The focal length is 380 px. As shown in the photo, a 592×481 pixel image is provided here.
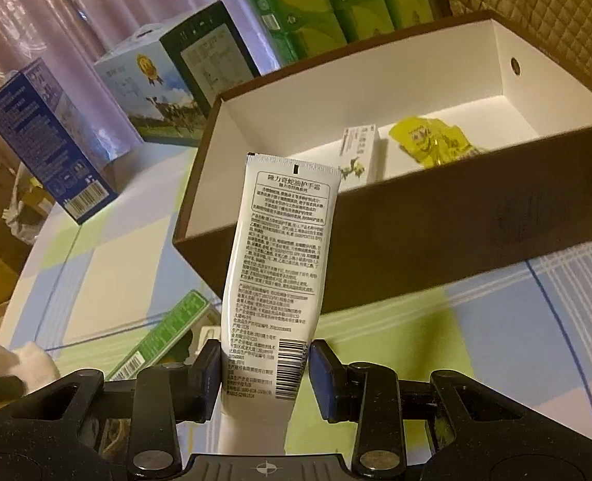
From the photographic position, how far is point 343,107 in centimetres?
43.0

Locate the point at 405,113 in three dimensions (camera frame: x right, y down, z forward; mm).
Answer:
(134, -154, 435)

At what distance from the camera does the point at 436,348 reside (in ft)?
0.843

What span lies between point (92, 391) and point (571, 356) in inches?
10.92

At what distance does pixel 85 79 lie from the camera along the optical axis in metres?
1.243

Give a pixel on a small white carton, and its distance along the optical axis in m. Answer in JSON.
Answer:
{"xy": [362, 154], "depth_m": 0.391}

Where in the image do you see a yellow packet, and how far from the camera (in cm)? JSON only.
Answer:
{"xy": [427, 141], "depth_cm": 37.9}

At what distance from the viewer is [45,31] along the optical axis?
3.507ft

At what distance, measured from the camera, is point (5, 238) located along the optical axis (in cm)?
97.2

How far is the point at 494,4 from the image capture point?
1.666ft

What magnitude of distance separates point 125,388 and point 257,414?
2.12 inches

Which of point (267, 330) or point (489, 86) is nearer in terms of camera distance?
point (267, 330)

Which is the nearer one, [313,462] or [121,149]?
[313,462]

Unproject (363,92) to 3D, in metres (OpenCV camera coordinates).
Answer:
(0.080, -0.170, 0.416)

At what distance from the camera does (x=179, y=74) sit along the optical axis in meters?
0.466

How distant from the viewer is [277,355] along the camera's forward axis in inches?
4.73

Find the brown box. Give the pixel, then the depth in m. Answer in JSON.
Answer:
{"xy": [473, 229], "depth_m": 0.245}

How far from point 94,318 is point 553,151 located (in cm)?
48.5

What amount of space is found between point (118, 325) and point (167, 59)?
34.3 cm

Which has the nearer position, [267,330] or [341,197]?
[267,330]

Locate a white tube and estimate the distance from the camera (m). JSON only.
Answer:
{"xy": [282, 270], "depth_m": 0.120}
